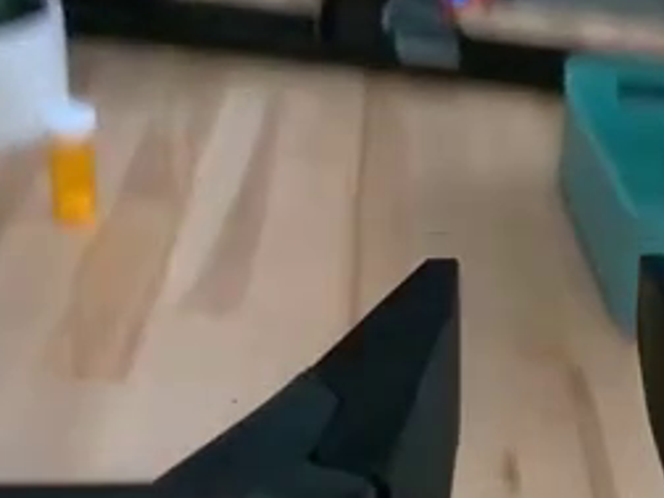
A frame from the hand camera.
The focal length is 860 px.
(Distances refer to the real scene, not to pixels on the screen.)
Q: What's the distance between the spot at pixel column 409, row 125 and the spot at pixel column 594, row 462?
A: about 295 mm
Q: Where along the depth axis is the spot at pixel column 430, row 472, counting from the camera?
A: about 86 mm
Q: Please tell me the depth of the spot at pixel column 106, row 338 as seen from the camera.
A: about 428 mm
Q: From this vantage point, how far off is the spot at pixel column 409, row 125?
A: about 604 mm
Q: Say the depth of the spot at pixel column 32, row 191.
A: about 514 mm
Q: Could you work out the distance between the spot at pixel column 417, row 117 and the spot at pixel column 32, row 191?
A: about 256 mm
